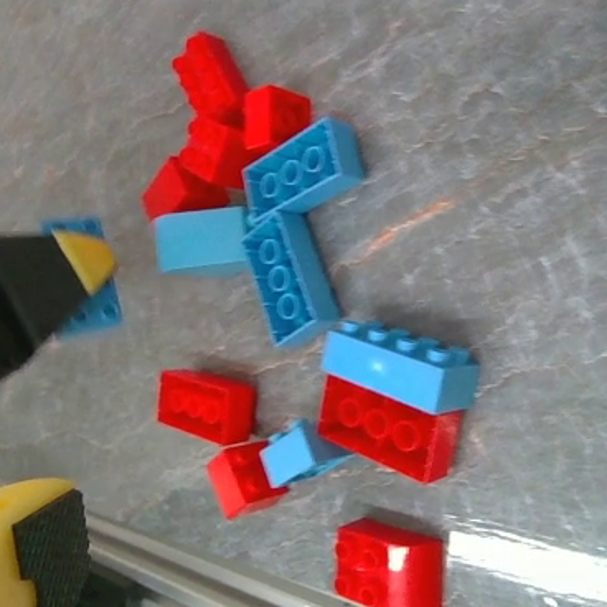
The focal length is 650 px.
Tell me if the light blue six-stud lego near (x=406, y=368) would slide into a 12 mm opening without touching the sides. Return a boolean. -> false
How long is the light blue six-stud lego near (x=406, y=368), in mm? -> I'd guess 69 mm.
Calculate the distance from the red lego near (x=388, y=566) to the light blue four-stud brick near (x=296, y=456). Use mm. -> Straight line: 64 mm.
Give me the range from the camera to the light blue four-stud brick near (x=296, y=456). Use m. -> It's roughly 0.304 m from the lens.
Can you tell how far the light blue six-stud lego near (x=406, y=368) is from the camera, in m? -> Somewhere near 0.268 m.
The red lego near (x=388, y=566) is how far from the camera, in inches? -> Estimated at 11.1 in.
